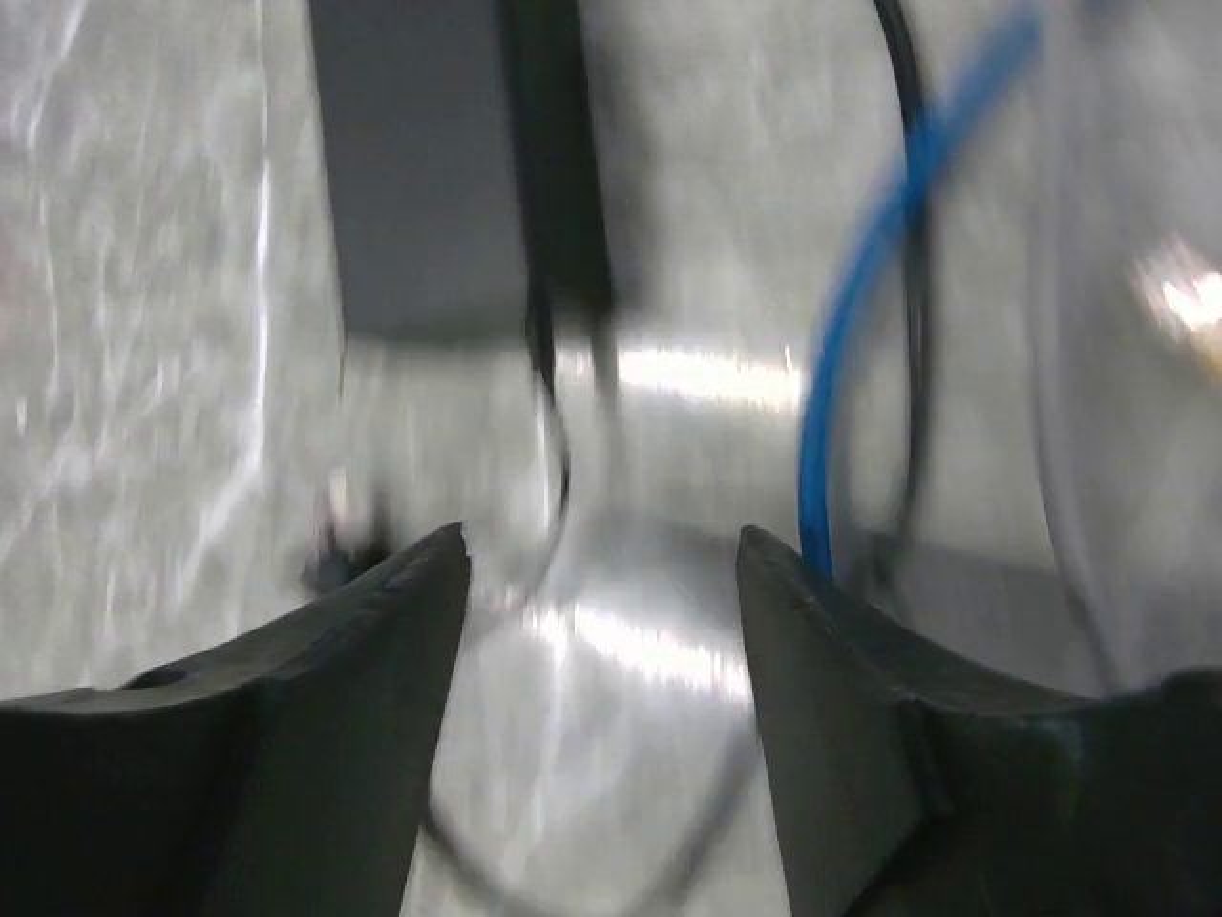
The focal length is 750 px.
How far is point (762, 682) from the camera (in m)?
0.119
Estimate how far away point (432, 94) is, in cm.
16.9
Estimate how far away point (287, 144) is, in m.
0.240
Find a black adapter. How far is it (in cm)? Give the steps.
Pixel: (451, 100)
Endpoints: (329, 183), (595, 153)
Span in the image = √((595 - 329)² + (183 - 153)²) = 268 px
Actual span ≈ 6.5 cm
Distance = focal length × actual span / span in the image = 750 × 6.5 / 268 = 18.2 cm
